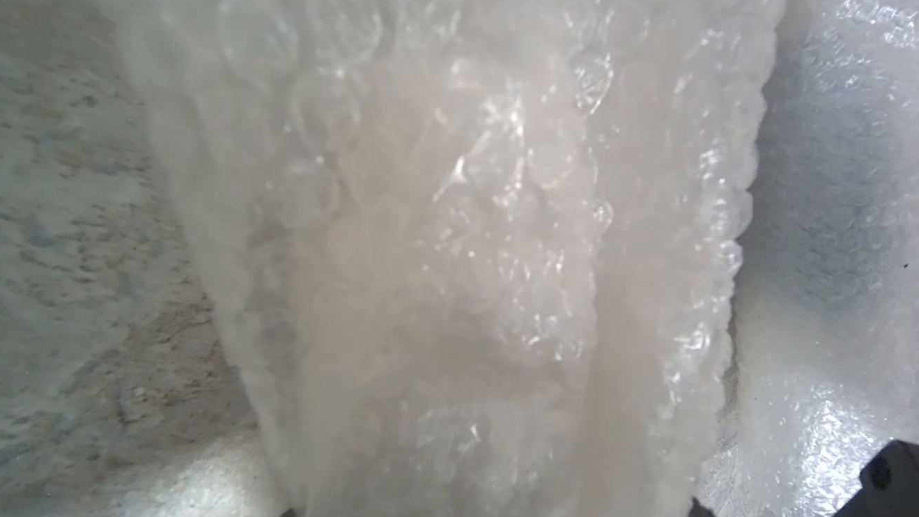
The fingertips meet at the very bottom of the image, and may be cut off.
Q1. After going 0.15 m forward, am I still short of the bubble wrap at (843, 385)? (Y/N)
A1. N

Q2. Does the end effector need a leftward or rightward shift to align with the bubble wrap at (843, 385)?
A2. right

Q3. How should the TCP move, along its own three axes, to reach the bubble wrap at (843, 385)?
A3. 0.159 m to the right; 0.068 m down; 0.107 m forward

